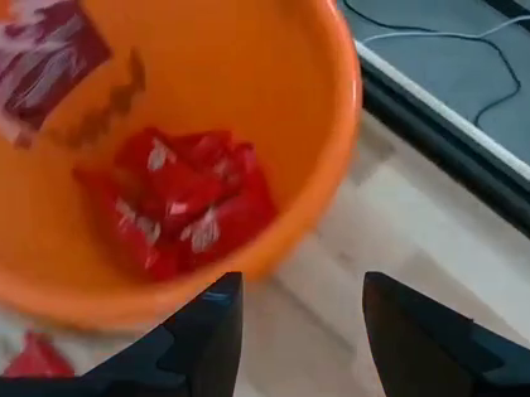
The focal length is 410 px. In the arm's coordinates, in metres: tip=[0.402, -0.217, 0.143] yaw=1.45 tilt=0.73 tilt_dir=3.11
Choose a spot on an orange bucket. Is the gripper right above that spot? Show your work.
Orange bucket: pixel (239, 64)
Spot straight below the gripper: (311, 341)
Error right in the image ≈ -0.035 m
Error up in the image ≈ 0.135 m
Image right, in the arm's axes = (cos(yaw), sin(yaw)) = (cos(1.45), sin(1.45)) = (0.121, 0.993)
Image up, in the arm's axes = (-sin(yaw), cos(yaw)) = (-0.993, 0.121)
Move = error right * image right + error up * image up = -0.035 * (0.121, 0.993) + 0.135 * (-0.993, 0.121) = (-0.138, -0.018) m
Target = tip + move = (0.402, -0.217) + (-0.138, -0.018) = (0.264, -0.235) m
Distance to move = sqrt((-0.138)^2 + (-0.018)^2) = 0.139 m
Lined up (within 0.02 m)? 0.139 >= 0.02, so no
